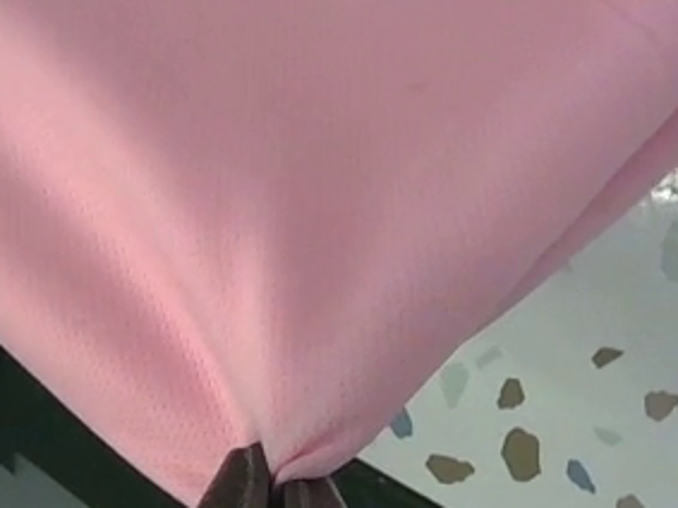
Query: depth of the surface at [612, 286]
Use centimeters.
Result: 27.8 centimeters
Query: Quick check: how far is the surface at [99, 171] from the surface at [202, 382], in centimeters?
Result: 4.0 centimeters
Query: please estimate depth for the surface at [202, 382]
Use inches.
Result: 5.6 inches
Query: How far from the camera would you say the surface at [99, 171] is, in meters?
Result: 0.156 meters
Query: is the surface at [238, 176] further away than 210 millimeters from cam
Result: nope
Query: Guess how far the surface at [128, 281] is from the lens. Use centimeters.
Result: 15.1 centimeters
